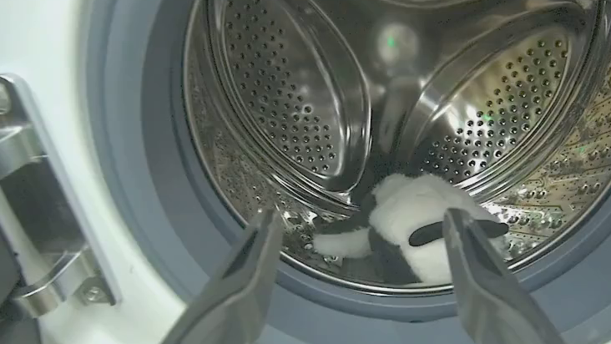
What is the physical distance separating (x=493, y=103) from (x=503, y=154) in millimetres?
81

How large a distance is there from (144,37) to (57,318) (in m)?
0.187

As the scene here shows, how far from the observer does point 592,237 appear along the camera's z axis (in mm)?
246

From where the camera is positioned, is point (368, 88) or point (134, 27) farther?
point (368, 88)

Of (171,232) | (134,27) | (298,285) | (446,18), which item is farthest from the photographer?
(446,18)

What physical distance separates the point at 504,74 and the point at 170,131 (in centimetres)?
47.5

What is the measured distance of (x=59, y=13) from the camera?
19.8 centimetres

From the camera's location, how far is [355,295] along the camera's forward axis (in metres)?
0.335

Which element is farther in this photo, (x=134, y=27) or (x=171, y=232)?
(x=171, y=232)

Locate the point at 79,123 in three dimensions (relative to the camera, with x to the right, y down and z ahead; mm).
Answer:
(-112, -23, 222)

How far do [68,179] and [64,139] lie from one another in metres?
0.023

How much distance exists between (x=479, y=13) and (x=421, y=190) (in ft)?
0.839

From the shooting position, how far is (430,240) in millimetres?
394

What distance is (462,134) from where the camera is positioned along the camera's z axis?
0.589 m

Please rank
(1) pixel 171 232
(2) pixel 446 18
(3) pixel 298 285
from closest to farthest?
(1) pixel 171 232 < (3) pixel 298 285 < (2) pixel 446 18

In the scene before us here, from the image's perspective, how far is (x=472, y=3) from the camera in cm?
51.0

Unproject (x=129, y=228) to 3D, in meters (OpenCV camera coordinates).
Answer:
(-0.098, 0.032, 0.243)

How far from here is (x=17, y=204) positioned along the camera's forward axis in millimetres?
238

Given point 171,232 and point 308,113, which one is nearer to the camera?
point 171,232

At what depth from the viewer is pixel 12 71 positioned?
8.43 inches

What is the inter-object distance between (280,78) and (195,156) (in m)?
0.317

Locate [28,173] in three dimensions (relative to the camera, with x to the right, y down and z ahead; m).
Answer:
(-0.142, 0.001, 0.231)

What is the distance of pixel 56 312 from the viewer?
0.880ft
